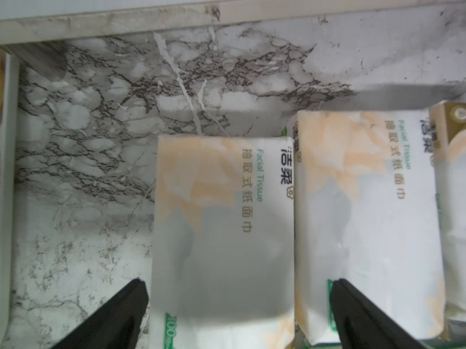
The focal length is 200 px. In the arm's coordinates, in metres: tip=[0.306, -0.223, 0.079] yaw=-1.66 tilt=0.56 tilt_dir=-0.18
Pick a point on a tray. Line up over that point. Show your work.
Tray: at (5, 204)
Going straight down, the gripper lands at: (233, 276)
Error right in the image ≈ -0.172 m
Error up in the image ≈ 0.036 m
Image right, in the arm's axes = (cos(yaw), sin(yaw)) = (cos(-1.66), sin(-1.66)) = (-0.089, -0.996)
Image up, in the arm's axes = (-sin(yaw), cos(yaw)) = (0.996, -0.089)
Move = error right * image right + error up * image up = -0.172 * (-0.089, -0.996) + 0.036 * (0.996, -0.089) = (0.051, 0.168) m
Target = tip + move = (0.306, -0.223) + (0.051, 0.168) = (0.357, -0.055) m
Length of the move = sqrt(0.051^2 + 0.168^2) = 0.176 m
Lined up to begin with (within 0.02 m)? 0.176 >= 0.02, so no
